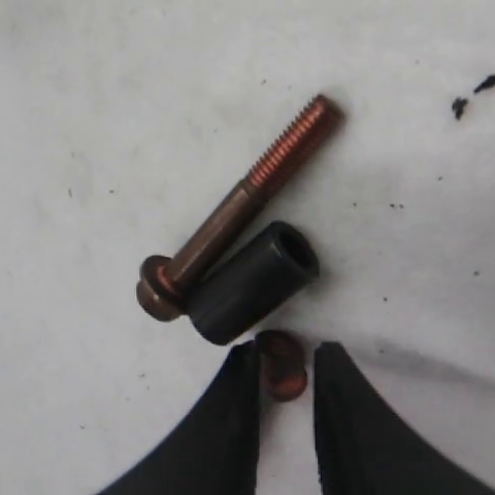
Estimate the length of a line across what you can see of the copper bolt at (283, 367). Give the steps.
Real size: about 1.8 cm
Opposite edges: (277, 330), (290, 400)
Size in pixels = sqrt((290 - 277)^2 + (400 - 330)^2) = 71 px
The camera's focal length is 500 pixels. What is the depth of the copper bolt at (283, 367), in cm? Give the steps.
Depth = focal length * real size / size in pixels = 500 * 1.8 / 71 = 12.7 cm
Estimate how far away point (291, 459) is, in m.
0.150
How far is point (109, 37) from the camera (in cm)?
13.5
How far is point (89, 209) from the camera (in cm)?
15.8
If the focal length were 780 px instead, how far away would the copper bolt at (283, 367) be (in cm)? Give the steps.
Depth = focal length * real size / size in pixels = 780 * 1.8 / 71 = 19.8 cm
